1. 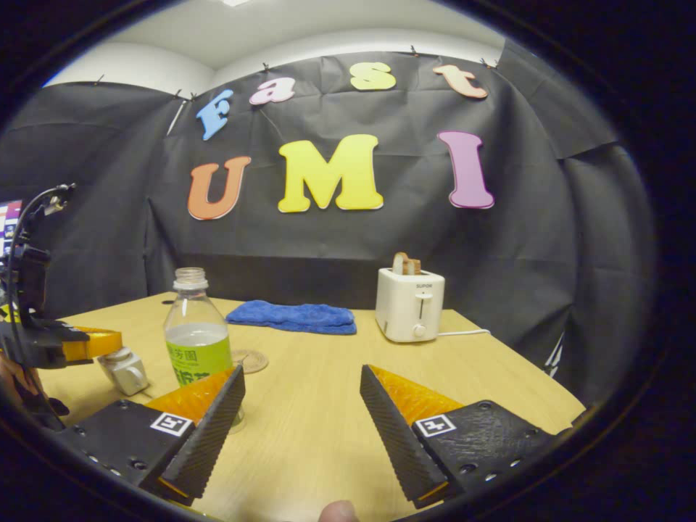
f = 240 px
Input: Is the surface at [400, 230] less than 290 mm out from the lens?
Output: no
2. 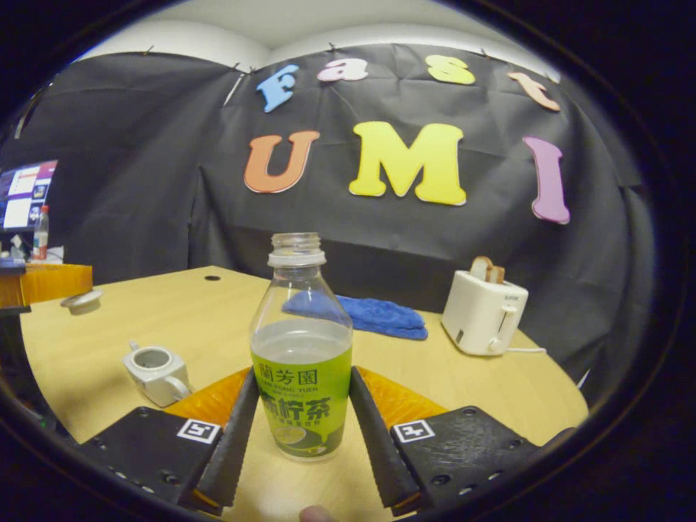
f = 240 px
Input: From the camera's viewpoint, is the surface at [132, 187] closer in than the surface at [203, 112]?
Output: yes
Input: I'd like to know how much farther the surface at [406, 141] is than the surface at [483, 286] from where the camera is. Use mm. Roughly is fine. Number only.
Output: 268
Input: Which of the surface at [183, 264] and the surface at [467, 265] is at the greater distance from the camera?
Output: surface at [183, 264]
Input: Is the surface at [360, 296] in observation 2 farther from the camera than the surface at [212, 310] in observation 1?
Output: yes
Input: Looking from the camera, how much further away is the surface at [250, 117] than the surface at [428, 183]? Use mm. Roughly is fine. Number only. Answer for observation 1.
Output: 192
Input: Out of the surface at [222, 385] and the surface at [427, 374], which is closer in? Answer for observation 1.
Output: surface at [222, 385]
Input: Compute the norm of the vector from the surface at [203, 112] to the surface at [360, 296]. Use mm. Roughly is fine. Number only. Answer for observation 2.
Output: 1456
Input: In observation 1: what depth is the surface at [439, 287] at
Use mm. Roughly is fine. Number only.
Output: 439
